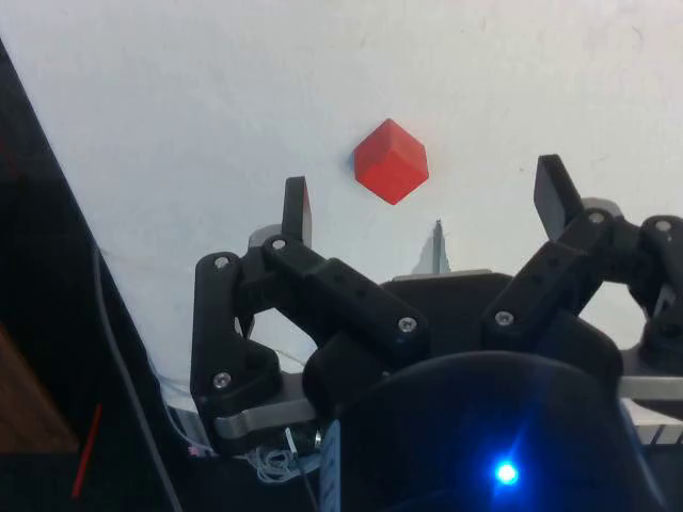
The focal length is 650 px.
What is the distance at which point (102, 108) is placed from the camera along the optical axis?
608 mm

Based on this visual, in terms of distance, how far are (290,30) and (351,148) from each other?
0.427 feet

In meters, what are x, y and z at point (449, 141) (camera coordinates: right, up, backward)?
(0.103, 0.122, -0.628)

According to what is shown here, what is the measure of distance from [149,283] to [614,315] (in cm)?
57.0

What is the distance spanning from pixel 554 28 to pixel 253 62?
0.258m

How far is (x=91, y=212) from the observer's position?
70.0 centimetres

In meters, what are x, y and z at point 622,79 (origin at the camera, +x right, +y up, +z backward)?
(0.248, 0.167, -0.582)

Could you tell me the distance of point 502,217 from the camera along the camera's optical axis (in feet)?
2.289

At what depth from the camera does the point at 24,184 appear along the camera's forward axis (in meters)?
1.665

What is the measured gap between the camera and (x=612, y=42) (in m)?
0.556

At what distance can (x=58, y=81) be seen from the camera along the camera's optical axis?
588mm

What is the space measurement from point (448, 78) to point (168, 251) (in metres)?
0.367

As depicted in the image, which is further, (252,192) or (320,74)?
(252,192)

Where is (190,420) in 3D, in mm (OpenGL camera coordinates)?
(-237, -237, -1009)

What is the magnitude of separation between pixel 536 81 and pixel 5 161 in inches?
57.32

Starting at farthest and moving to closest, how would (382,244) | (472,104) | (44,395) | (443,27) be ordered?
(44,395) > (382,244) > (472,104) > (443,27)

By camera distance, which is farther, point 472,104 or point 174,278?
point 174,278

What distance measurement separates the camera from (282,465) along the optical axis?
41.51 inches

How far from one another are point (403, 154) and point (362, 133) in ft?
0.196

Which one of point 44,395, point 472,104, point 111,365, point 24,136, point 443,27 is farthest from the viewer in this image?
point 24,136

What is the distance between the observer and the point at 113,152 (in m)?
0.643

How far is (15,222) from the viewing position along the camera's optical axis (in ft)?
5.157
